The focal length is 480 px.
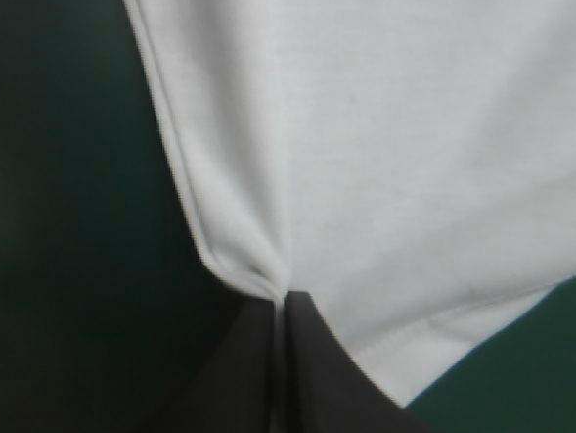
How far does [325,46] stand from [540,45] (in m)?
0.062

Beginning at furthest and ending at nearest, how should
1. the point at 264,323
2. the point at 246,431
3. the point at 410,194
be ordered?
1. the point at 410,194
2. the point at 264,323
3. the point at 246,431

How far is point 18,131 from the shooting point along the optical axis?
0.355 ft

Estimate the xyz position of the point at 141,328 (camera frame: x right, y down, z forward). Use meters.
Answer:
(-0.038, 0.029, 0.125)

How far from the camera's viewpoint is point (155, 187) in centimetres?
11.9

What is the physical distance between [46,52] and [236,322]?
0.073 m

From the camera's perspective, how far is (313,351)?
0.089 m

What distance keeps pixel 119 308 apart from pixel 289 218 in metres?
0.049

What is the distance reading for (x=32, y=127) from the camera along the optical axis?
4.28 inches

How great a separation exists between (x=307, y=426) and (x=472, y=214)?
3.73 inches

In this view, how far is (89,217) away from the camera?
0.116 metres

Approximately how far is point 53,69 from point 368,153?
0.079 metres

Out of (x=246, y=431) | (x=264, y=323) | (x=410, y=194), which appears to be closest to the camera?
(x=246, y=431)

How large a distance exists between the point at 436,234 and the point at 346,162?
3.5 cm

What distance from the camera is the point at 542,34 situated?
135mm

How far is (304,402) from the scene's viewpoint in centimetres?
7.3

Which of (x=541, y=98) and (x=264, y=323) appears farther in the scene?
(x=541, y=98)

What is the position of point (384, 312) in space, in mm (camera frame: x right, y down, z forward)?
(27, 27, 136)

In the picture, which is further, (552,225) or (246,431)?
(552,225)

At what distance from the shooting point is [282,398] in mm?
113

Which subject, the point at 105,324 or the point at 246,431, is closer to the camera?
the point at 246,431

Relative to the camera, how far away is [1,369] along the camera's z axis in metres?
0.117

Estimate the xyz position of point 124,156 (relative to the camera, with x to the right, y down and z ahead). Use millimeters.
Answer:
(-39, -15, 116)
